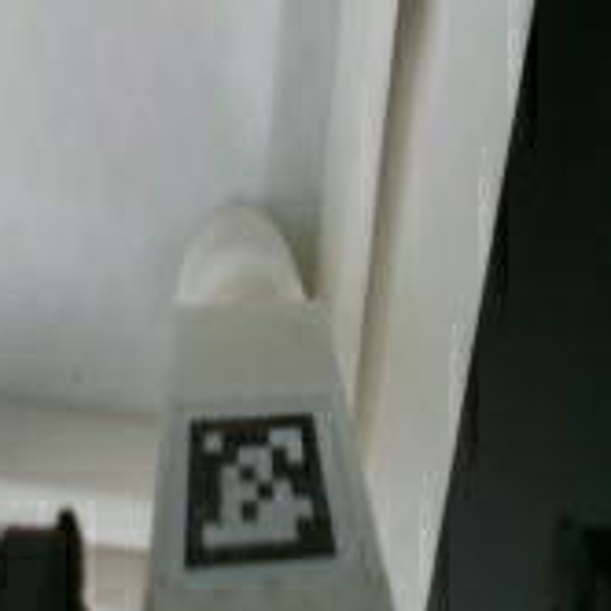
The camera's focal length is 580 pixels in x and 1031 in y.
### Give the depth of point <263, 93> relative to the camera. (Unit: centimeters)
About 14.8 cm.

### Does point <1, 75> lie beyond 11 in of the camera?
no

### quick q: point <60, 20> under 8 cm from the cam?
no

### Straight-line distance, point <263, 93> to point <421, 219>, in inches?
Roughly 1.8 in in a straight line.

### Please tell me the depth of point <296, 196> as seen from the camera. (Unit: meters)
It's roughly 0.153 m from the lens.

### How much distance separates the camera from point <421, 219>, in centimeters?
Depth: 13.1 cm.

